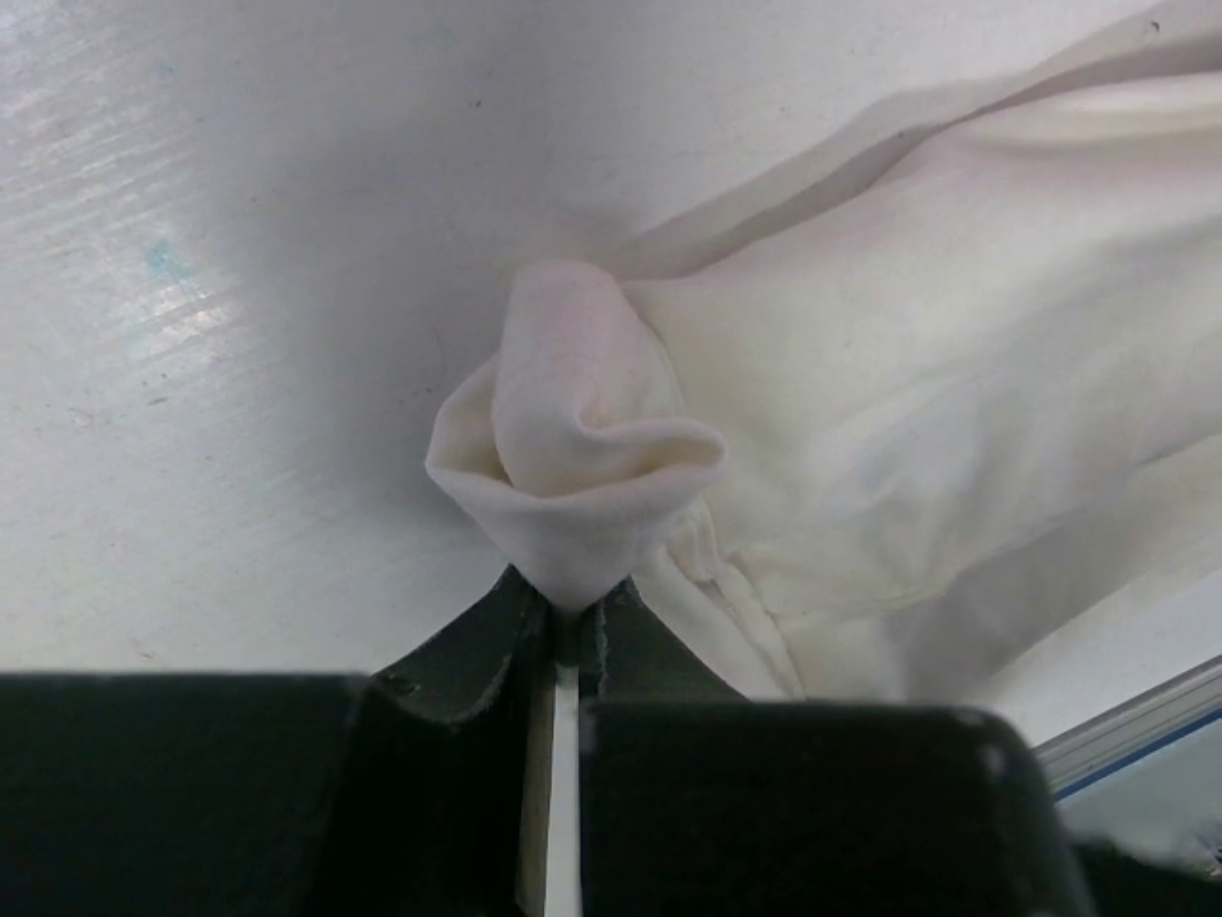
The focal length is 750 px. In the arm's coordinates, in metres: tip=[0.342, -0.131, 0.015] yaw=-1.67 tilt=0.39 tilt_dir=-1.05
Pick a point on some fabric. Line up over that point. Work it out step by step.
Fabric: at (799, 434)
Where the gripper would land: (569, 530)
Error right in the picture: about 0.042 m
Error up in the picture: about 0.024 m
Picture right, in the arm's axes = (cos(yaw), sin(yaw)) = (cos(-1.67), sin(-1.67)) = (-0.099, -0.995)
Picture up, in the arm's axes = (-sin(yaw), cos(yaw)) = (0.995, -0.099)
Move = error right * picture right + error up * picture up = 0.042 * (-0.099, -0.995) + 0.024 * (0.995, -0.099) = (0.020, -0.044) m
New position = tip + move = (0.342, -0.131) + (0.020, -0.044) = (0.362, -0.175) m
Length of the move = sqrt(0.020^2 + (-0.044)^2) = 0.048 m
Lined up before the move (within 0.02 m)? 0.048 >= 0.02, so no
